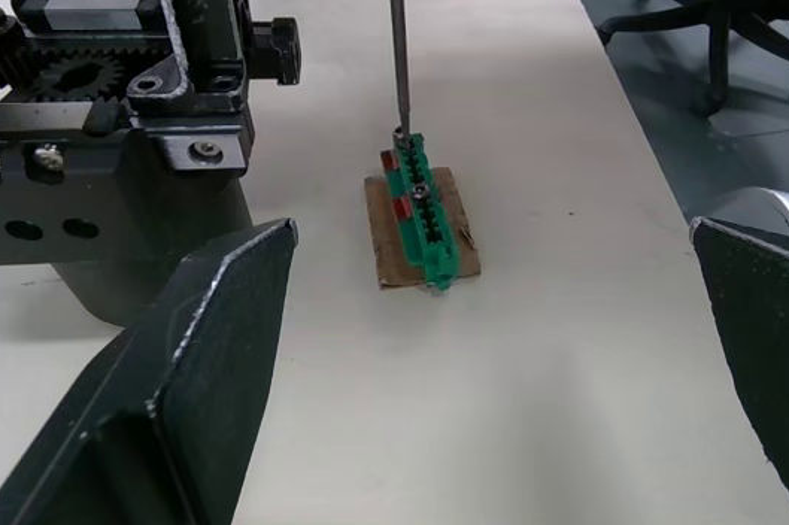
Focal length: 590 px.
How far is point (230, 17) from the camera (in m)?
0.104
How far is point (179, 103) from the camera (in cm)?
10.7
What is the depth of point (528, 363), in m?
0.144
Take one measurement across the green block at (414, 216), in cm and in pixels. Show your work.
True size ≈ 1.4 cm
Endpoints: (397, 222), (443, 207)
Size in the image = sqrt((443 - 397)^2 + (222 - 207)^2) = 48 px
